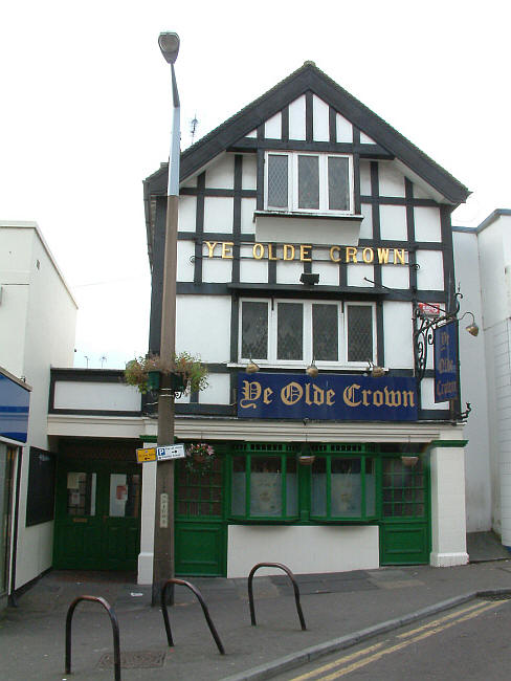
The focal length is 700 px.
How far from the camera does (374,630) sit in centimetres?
895

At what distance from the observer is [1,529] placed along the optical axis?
11.0m

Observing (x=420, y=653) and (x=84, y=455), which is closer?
(x=420, y=653)

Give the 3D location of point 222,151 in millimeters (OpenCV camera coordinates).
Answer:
(-703, -4030, 14883)

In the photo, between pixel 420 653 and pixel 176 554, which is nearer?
pixel 420 653

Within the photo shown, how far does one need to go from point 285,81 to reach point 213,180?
267 centimetres

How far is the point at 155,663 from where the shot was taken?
762 cm

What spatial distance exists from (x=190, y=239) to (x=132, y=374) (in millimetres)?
4157

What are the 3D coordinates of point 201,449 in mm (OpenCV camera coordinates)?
(-1062, 2156, 13750)

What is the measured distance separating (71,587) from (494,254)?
452 inches

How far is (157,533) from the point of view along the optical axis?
10562 millimetres

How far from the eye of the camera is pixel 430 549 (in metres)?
14.2

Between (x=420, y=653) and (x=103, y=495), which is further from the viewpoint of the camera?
(x=103, y=495)

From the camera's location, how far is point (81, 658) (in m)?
7.96

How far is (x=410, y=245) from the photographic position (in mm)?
15133

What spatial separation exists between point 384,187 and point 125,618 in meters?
10.3

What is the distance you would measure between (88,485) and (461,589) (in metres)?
8.35

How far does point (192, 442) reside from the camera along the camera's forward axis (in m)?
14.1

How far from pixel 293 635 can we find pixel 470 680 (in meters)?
2.50

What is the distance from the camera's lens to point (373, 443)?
1438 centimetres

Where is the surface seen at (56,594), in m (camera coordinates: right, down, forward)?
(-3.62, 4.61, 12.66)
